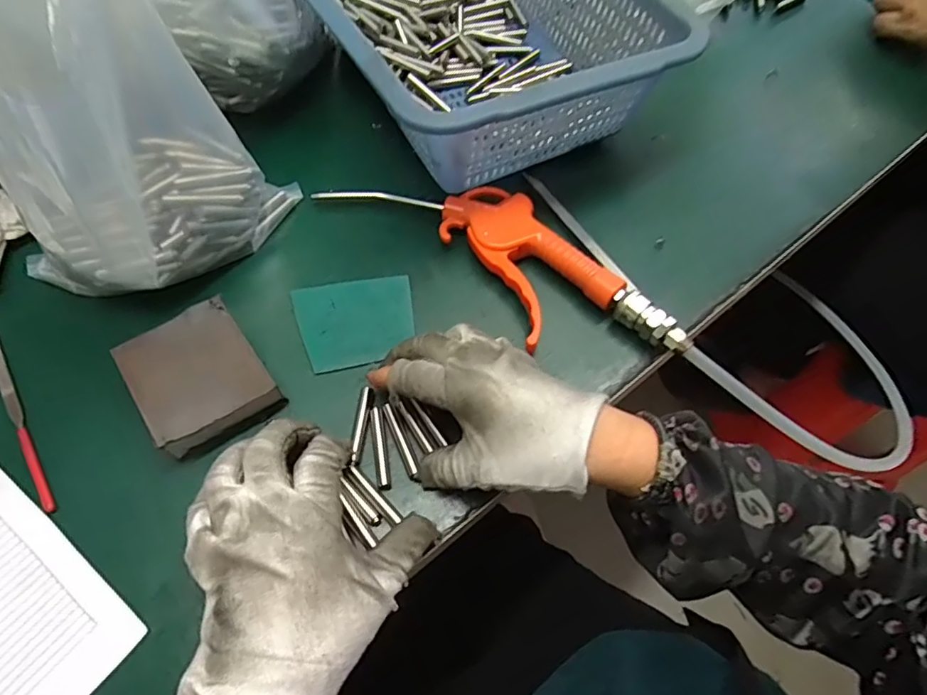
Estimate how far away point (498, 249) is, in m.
0.362
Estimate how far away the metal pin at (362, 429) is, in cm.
32.0
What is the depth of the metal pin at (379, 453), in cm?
31.2
